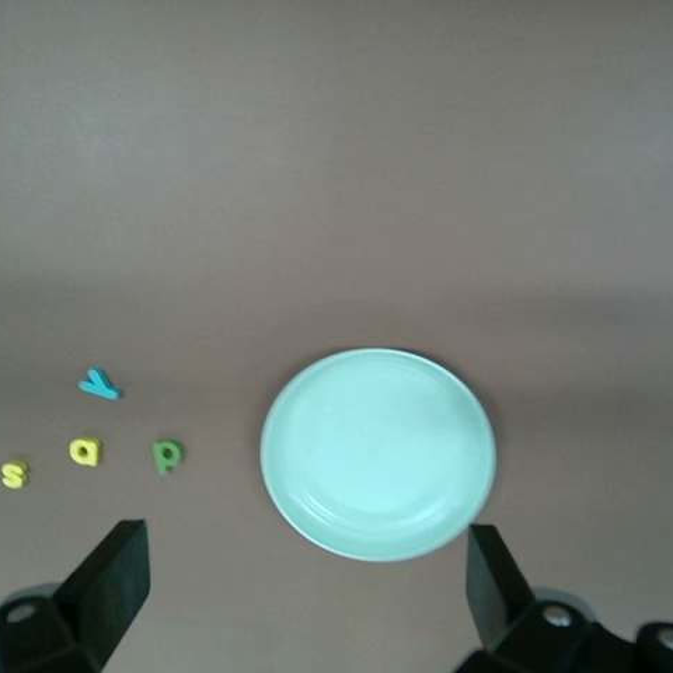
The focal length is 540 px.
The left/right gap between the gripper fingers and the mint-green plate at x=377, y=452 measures 4.0 cm right.
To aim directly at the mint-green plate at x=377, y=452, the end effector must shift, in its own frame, down.
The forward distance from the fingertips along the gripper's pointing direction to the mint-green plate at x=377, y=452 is 31.4 cm.
